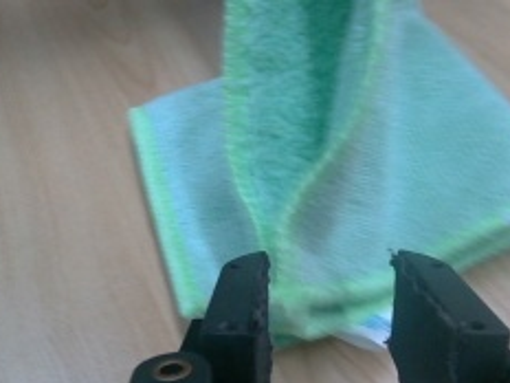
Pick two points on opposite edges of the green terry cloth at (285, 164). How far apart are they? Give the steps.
True size ≈ 13.2 cm
Opposite edges: (157, 226), (480, 72)
Size in the image = √((480 - 157)² + (226 - 72)²) = 358 px
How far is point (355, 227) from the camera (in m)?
0.145
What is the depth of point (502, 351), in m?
0.072
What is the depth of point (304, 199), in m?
0.144
